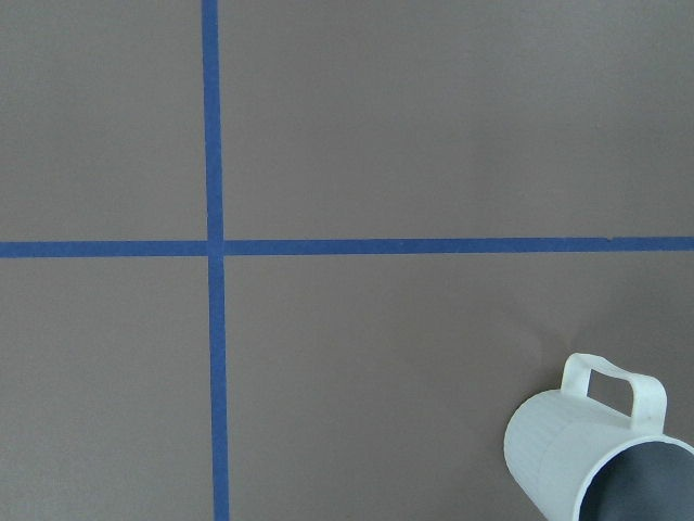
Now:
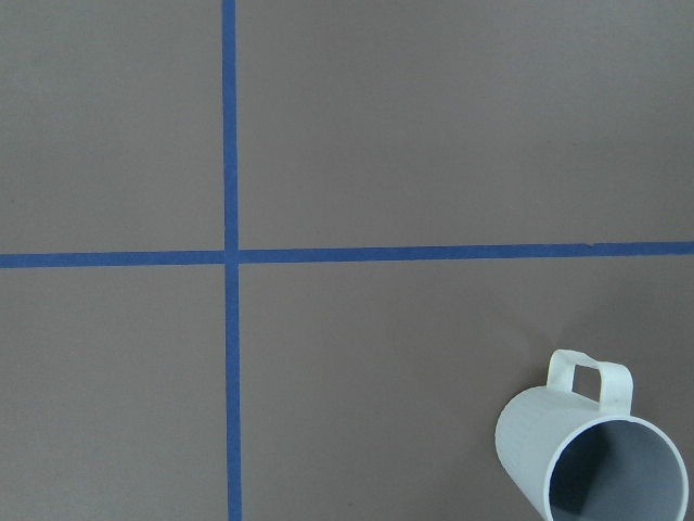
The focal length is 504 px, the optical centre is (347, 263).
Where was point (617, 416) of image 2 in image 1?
[652, 436]
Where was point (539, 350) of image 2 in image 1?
[552, 351]
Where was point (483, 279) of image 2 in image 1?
[495, 275]
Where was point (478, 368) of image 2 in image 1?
[488, 371]
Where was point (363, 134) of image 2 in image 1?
[367, 109]
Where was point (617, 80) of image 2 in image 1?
[646, 57]
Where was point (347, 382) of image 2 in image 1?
[345, 388]
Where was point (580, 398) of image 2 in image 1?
[603, 410]
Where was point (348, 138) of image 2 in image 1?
[350, 114]
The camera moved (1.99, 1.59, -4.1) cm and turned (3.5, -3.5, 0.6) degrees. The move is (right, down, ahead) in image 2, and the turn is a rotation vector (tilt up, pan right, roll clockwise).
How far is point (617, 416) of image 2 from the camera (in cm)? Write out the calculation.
Match in image 1: (652, 436)
Lens distortion: small
With the camera's turn undone = (652, 436) rotated by (-3.5, 3.5, -0.6) degrees = (706, 476)
Disparity in x = 706 - 617 = 89 px
Pixels from centre = 706 - 347 = 359 px
Depth = (focal length · move right - pixels from centre · move ahead) / disparity = (504 · 1.99 - 359 · (-4.1)) / 89 = (1002.96 - (-1471.9)) / 89 = 2474.86 / 89 = 27.8 cm
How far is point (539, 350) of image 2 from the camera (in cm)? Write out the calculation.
Match in image 1: (552, 351)
Lens distortion: small
With the camera's turn undone = (552, 351) rotated by (-3.5, 3.5, -0.6) degrees = (593, 384)
Disparity in x = 593 - 539 = 54 px
Pixels from centre = 593 - 347 = 246 px
Depth = (focal length · move right - pixels from centre · move ahead) / disparity = (504 · 1.99 - 246 · (-4.1)) / 54 = (1002.96 - (-1008.6)) / 54 = 2011.56 / 54 = 37.3 cm
